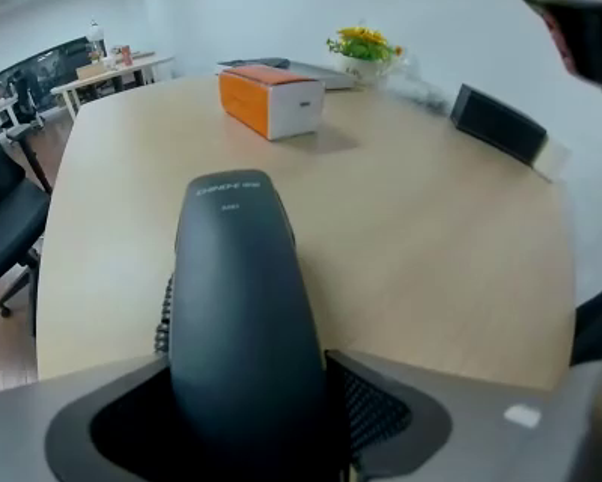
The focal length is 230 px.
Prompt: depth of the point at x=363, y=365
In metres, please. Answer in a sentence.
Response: The camera sees the point at x=363, y=365 at a depth of 0.089 meters.

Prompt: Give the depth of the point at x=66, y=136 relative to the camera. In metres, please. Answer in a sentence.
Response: The point at x=66, y=136 has a depth from the camera of 1.780 meters.

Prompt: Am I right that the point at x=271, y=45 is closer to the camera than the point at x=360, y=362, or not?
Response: No

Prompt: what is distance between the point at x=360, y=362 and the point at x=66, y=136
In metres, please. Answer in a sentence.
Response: The 3D distance between the point at x=360, y=362 and the point at x=66, y=136 comes to 3.631 meters.

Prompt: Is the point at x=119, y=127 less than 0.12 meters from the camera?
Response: No

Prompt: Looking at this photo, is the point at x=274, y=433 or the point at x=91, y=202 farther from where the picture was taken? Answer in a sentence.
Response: Of the point at x=274, y=433 and the point at x=91, y=202, the one with the larger depth is the point at x=91, y=202.

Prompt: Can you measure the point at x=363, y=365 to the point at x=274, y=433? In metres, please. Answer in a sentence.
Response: The point at x=363, y=365 and the point at x=274, y=433 sit about 0.045 meters from each other.

